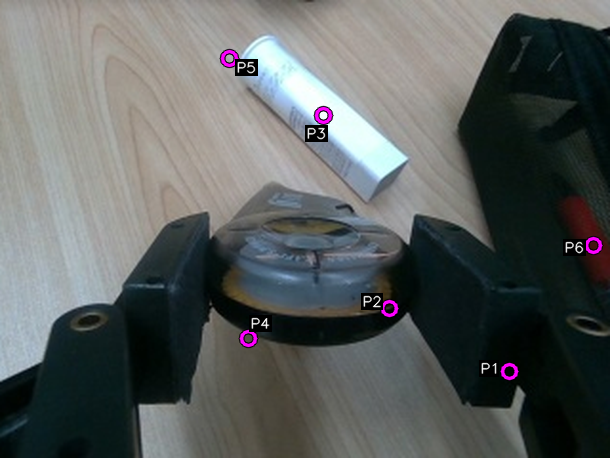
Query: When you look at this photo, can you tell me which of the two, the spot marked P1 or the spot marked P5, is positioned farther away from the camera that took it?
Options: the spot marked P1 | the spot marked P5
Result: the spot marked P5
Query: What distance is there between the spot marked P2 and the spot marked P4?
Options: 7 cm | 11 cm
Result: 7 cm
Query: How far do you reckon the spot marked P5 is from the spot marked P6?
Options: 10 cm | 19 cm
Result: 19 cm
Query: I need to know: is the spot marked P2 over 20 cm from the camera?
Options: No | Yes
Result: No
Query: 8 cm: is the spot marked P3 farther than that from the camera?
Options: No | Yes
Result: Yes
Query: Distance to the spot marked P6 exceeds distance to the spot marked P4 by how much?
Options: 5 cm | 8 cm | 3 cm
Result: 3 cm
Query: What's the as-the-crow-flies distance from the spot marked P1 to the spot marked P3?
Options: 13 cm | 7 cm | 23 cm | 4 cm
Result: 13 cm
